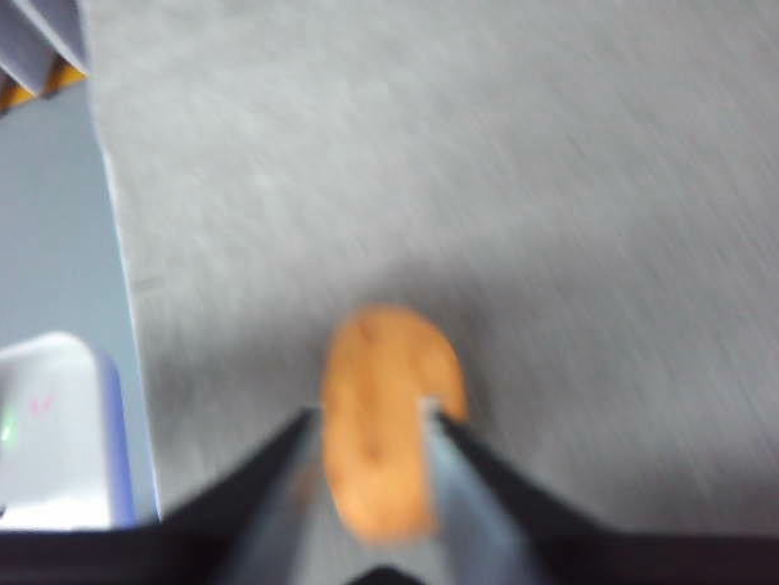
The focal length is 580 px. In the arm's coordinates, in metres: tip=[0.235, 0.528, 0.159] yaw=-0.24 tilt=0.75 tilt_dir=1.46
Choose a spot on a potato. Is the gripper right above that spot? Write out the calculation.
Potato: pixel (388, 419)
Where the gripper would land: (403, 463)
Gap right in the picture ≈ -0.006 m
Gap up in the picture ≈ 0.016 m
Picture right, in the arm's axes = (cos(yaw), sin(yaw)) = (cos(-0.24), sin(-0.24)) = (0.971, -0.238)
Picture up, in the arm's axes = (-sin(yaw), cos(yaw)) = (0.238, 0.971)
Move = gap right · picture right + gap up · picture up = -0.006 · (0.971, -0.238) + 0.016 · (0.238, 0.971) = (-0.002, 0.017) m
Goal = tip + move = (0.235, 0.528) + (-0.002, 0.017) = (0.233, 0.545) m
Distance to move = √((-0.002)² + 0.017²) = 0.017 m
Lined up (within 0.02 m)? 0.017 < 0.02, so yes
